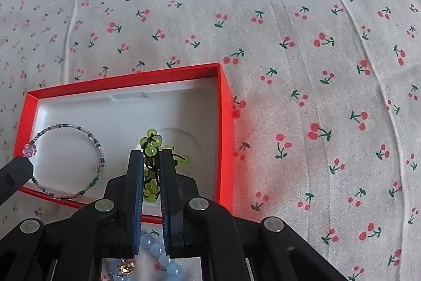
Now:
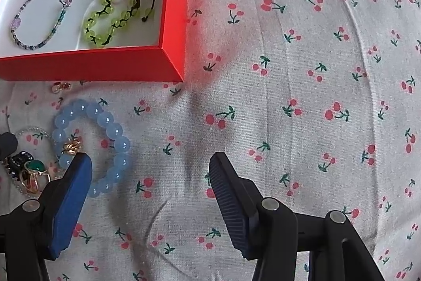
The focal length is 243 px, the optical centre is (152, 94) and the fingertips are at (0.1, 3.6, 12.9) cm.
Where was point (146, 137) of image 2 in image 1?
[197, 266]
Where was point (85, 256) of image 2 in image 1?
out of view
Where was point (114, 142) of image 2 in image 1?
[166, 268]
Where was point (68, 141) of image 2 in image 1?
[122, 262]
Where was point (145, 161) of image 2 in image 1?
out of view
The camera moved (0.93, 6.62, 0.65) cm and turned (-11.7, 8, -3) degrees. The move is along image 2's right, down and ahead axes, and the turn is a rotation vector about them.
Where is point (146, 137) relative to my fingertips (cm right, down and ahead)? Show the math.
Match in image 1: (197, 266)
Lens distortion: too large to triangulate
Depth ≈ 16.4 cm
Right of the camera = (x − centre x) × depth ÷ focal length = (146 − 152) × 16.4 ÷ 243 = -0.4 cm
Down from the camera = (y − centre y) × depth ÷ focal length = (137 − 94) × 16.4 ÷ 243 = 2.9 cm
Offset = (right, down, depth) − fingertips = (-0.4, 2.9, 16.4) − (0.1, 3.6, 12.9) = (-0.5, -0.7, 3.5) cm
Between the fingers? no
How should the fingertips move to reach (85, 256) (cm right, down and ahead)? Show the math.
Match in image 1: out of view, so can't triangulate
Depth ≈ 15.0 cm
Right of the camera ≈ -5.1 cm
Down from the camera ≈ 12.3 cm
Offset = (right, down, depth) − fingertips = (-5.1, 12.3, 15.0) − (0.1, 3.6, 12.9) = (-5.2, 8.7, 2.1) cm
Between the fingers? no
